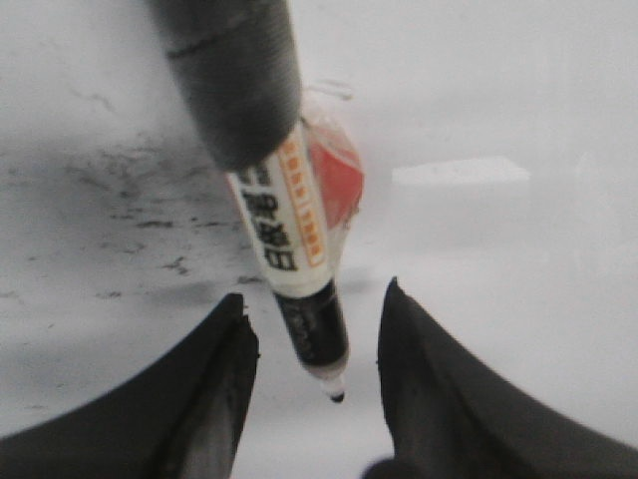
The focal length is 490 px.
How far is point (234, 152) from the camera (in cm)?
7.9
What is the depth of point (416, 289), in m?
0.145
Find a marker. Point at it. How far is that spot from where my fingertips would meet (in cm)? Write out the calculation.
Where the fingertips would meet: at (318, 358), depth: about 11.6 cm
Marker: at (277, 195), depth: about 8.5 cm
Ahead = object depth - fingertip depth = 8.5 - 11.6 = -3.1 cm
Right of the fingertips: about -0.7 cm
Down from the fingertips: about -3.7 cm
Straight-line distance = sqrt(ahead^2 + right^2 + down^2) = sqrt((-3.1)^2 + (-0.7)^2 + (-3.7)^2) = 4.9 cm
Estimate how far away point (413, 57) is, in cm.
9.4
